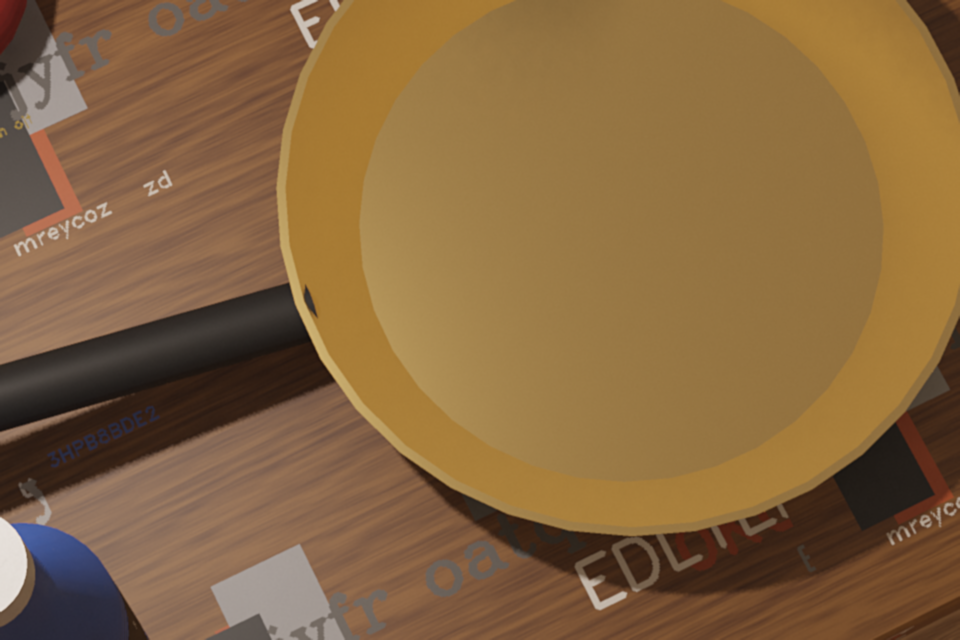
Input: If I'm looking through this camera, how far away is pixel column 874, row 263? [m]
Output: 1.052 meters
Input: If I'm looking through this camera, how far away is pixel column 663, row 482? [m]
Output: 1.027 meters
Input: If I'm looking through this camera, how far away is pixel column 798, row 95? [m]
Output: 1.068 meters
Input: If I'm looking through this camera, how far away is pixel column 856, row 249? [m]
Output: 1.053 meters
Input: If I'm looking through this camera, how far away is pixel column 808, row 313? [m]
Output: 1.047 meters
